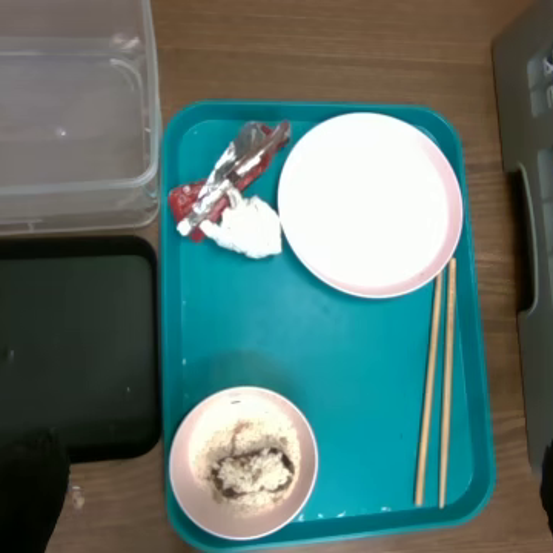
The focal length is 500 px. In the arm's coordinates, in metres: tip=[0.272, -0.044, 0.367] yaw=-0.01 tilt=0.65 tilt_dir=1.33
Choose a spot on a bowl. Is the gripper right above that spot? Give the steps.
Bowl: pixel (238, 404)
Spot straight below the gripper: (235, 387)
Error right in the image ≈ 0.004 m
Error up in the image ≈ -0.015 m
Image right, in the arm's axes = (cos(yaw), sin(yaw)) = (cos(-0.01), sin(-0.01)) = (1.000, -0.010)
Image up, in the arm's axes = (-sin(yaw), cos(yaw)) = (0.010, 1.000)
Move = error right × image right + error up × image up = 0.004 × (1.000, -0.010) + (-0.015) × (0.010, 1.000) = (0.004, -0.015) m
New position = tip + move = (0.272, -0.044) + (0.004, -0.015) = (0.276, -0.059) m
Distance to move = √(0.004² + (-0.015)²) = 0.016 m
Lined up (within 0.02 m)? 0.016 < 0.02, so yes
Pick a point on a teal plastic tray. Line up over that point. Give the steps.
Teal plastic tray: pixel (263, 329)
Spot straight below the gripper: (235, 387)
Error right in the image ≈ 0.025 m
Error up in the image ≈ 0.052 m
Image right, in the arm's axes = (cos(yaw), sin(yaw)) = (cos(-0.01), sin(-0.01)) = (1.000, -0.010)
Image up, in the arm's axes = (-sin(yaw), cos(yaw)) = (0.010, 1.000)
Move = error right × image right + error up × image up = 0.025 × (1.000, -0.010) + 0.052 × (0.010, 1.000) = (0.026, 0.052) m
New position = tip + move = (0.272, -0.044) + (0.026, 0.052) = (0.298, 0.008) m
Distance to move = √(0.026² + 0.052²) = 0.058 m
Lined up before moving (within 0.02 m)? 0.058 ≥ 0.02, so no
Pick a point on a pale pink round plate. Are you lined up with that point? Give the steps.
Pale pink round plate: pixel (369, 185)
Spot straight below the gripper: (235, 387)
Error right in the image ≈ 0.127 m
Error up in the image ≈ 0.199 m
Image right, in the arm's axes = (cos(yaw), sin(yaw)) = (cos(-0.01), sin(-0.01)) = (1.000, -0.010)
Image up, in the arm's axes = (-sin(yaw), cos(yaw)) = (0.010, 1.000)
Move = error right × image right + error up × image up = 0.127 × (1.000, -0.010) + 0.199 × (0.010, 1.000) = (0.129, 0.198) m
New position = tip + move = (0.272, -0.044) + (0.129, 0.198) = (0.401, 0.154) m
Distance to move = √(0.129² + 0.198²) = 0.236 m
Lined up (within 0.02 m)? 0.236 ≥ 0.02, so no
